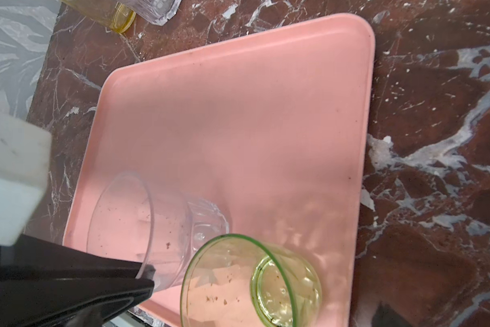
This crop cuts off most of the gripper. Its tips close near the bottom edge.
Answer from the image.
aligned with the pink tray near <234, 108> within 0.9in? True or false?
true
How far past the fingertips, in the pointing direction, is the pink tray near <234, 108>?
around 213mm
